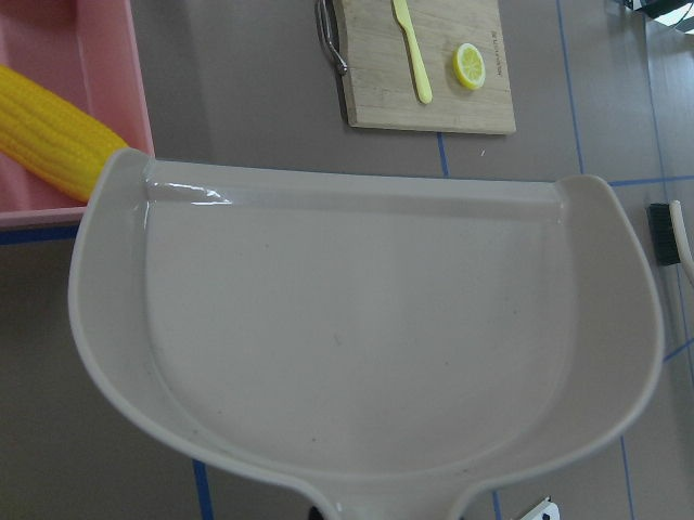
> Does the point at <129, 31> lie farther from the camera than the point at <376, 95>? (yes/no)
No
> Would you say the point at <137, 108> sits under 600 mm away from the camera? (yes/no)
Yes
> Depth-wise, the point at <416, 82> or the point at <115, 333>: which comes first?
The point at <115, 333>
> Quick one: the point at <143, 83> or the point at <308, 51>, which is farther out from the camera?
The point at <308, 51>
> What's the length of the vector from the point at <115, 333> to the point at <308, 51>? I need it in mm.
Around 446 mm
